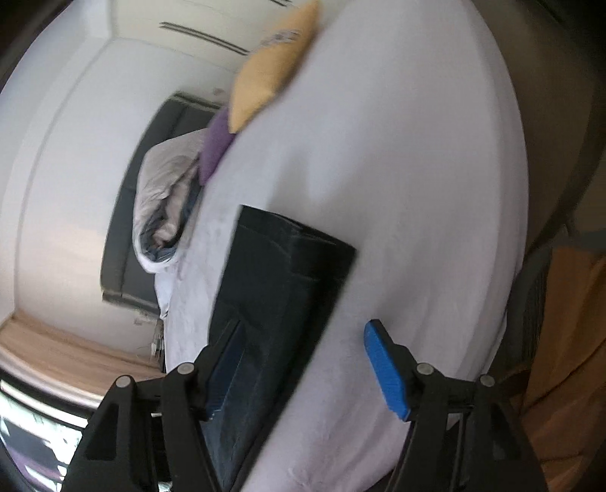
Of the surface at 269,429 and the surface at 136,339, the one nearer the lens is the surface at 269,429.
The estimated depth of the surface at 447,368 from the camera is 8.9 cm.
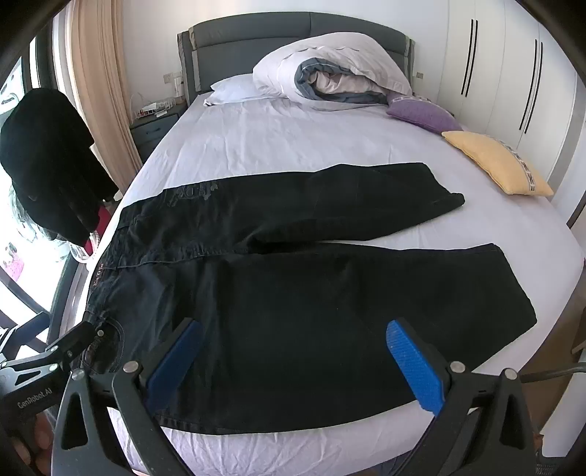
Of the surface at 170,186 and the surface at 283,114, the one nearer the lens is the surface at 170,186.
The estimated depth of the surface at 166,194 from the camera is 45.5 cm.
